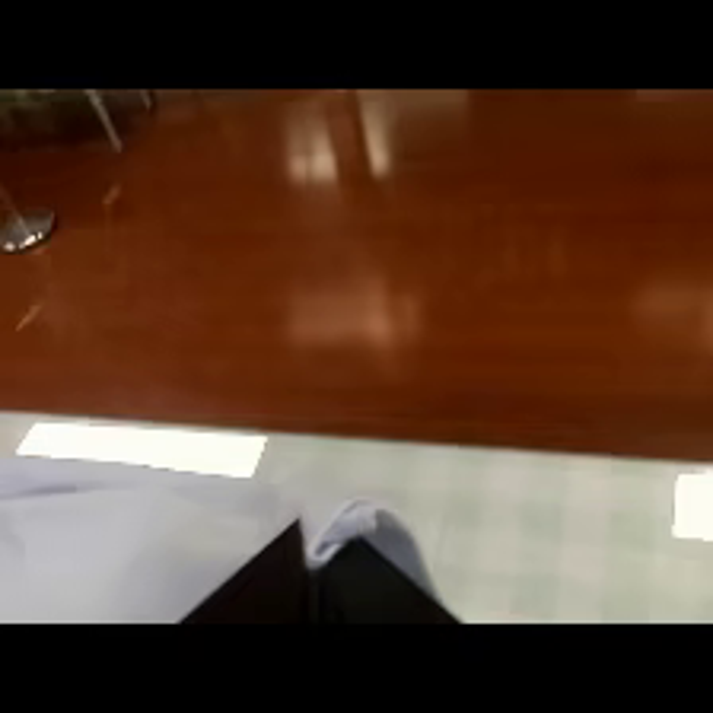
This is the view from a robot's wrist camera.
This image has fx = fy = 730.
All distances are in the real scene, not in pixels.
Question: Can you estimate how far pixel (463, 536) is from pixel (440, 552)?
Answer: 1.1 inches

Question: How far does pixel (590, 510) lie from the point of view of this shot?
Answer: 27.1 inches

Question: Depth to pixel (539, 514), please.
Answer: 27.5 inches

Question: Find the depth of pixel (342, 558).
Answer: 6.5 inches

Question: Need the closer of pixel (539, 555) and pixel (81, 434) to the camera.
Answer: pixel (539, 555)

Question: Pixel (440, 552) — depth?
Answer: 27.6 inches

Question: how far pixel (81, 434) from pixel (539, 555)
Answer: 21.7 inches

